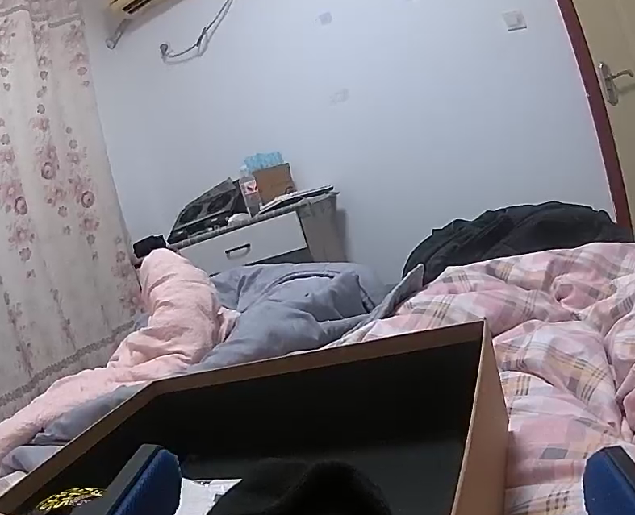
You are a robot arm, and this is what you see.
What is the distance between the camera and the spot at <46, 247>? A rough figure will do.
1.8 meters
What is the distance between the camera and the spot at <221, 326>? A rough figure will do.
0.7 meters
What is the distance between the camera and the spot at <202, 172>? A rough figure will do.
2.5 meters
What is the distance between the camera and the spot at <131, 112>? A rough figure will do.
2.5 meters
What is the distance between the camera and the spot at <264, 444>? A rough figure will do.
0.4 meters
